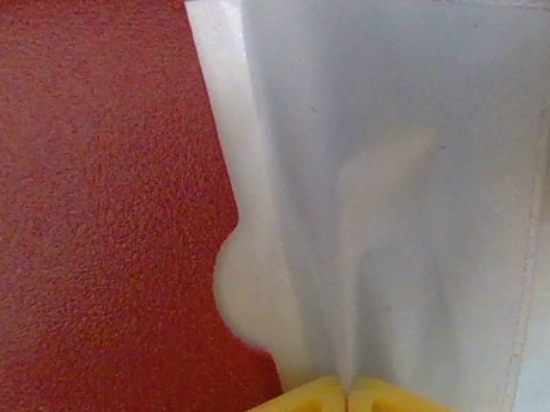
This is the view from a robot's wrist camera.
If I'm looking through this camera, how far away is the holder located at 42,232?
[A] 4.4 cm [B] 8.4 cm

B

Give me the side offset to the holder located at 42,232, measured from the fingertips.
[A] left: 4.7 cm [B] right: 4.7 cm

A

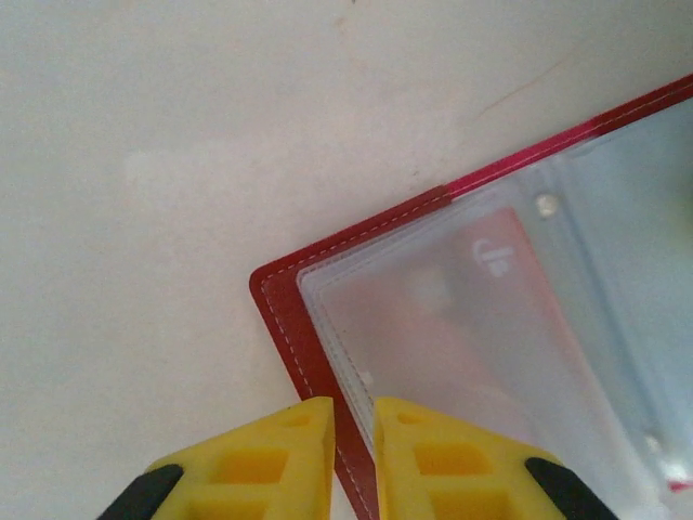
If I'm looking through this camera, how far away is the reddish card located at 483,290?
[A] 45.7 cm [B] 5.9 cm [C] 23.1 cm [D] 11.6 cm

D

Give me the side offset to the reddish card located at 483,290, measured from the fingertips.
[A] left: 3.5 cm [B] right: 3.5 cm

B

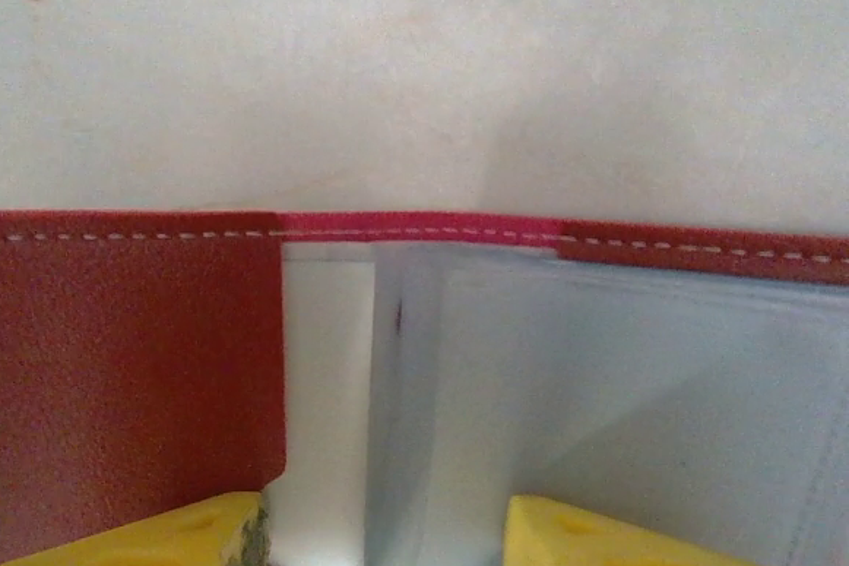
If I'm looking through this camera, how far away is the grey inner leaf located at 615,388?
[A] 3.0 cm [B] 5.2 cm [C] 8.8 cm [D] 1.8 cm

C

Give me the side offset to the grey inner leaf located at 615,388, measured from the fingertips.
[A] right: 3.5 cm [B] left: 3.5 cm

A

